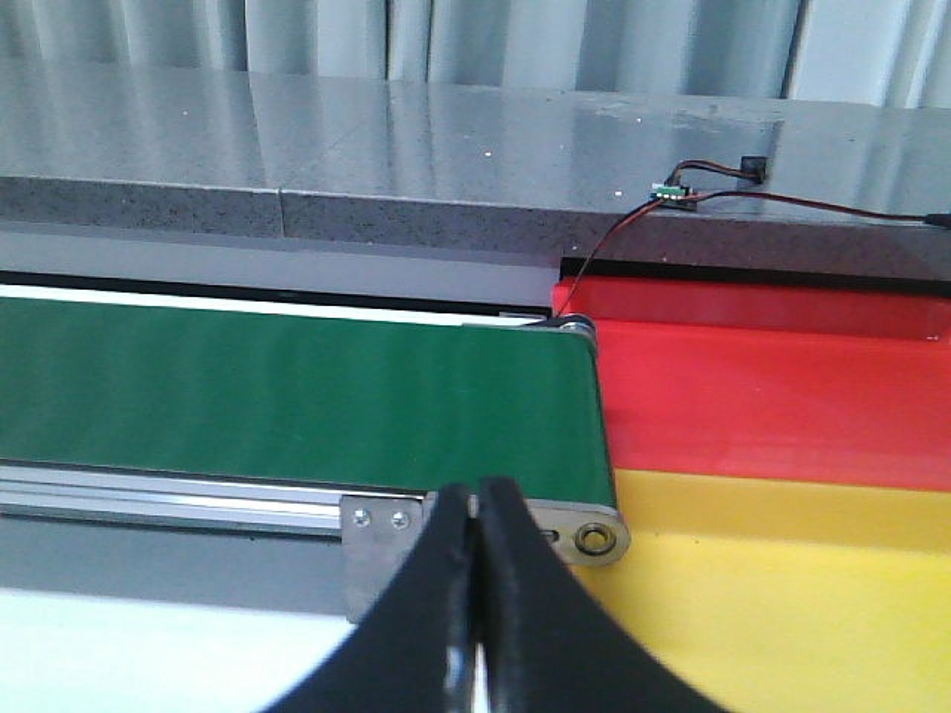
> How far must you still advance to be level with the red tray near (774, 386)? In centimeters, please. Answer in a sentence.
The red tray near (774, 386) lies ahead of the gripper tips, along the gripper axis, by 36.7 centimeters.
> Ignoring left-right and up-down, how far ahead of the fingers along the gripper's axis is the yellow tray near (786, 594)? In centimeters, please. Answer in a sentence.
The remaining forward travel before the fingers are even with the yellow tray near (786, 594) is 17.8 centimeters.
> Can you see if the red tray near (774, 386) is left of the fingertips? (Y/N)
N
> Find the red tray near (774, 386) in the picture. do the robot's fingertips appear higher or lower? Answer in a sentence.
In the picture, the robot's fingertips appear lower than the red tray near (774, 386).
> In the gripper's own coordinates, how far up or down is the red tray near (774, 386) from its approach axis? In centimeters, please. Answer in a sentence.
In the end effector's frame, the vertical correction needed to align with the red tray near (774, 386) is 13.8 centimeters down.
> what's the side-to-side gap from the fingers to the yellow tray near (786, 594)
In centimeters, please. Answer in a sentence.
The off-center distance of the yellow tray near (786, 594) from the gripper centerline is 14.1 centimeters to the right.
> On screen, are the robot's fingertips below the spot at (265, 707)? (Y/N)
N.
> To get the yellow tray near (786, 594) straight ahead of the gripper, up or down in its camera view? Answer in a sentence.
For the jaws to point directly at the yellow tray near (786, 594), the camera frame direction is down.
